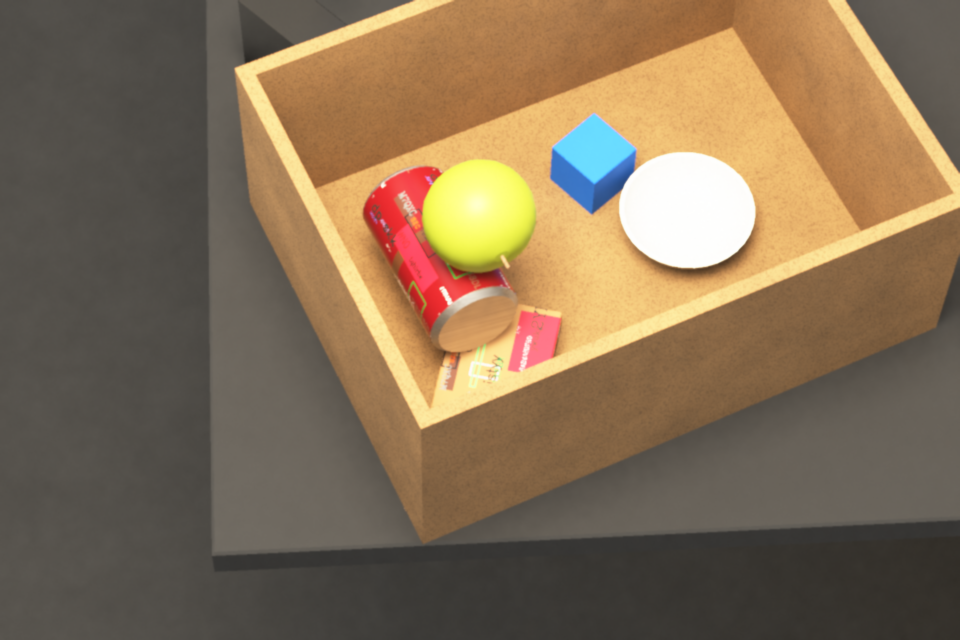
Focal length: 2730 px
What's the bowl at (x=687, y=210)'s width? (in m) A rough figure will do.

~0.1 meters

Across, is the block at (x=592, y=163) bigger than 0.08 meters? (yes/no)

no

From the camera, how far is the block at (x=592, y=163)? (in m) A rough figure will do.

~1.9 meters

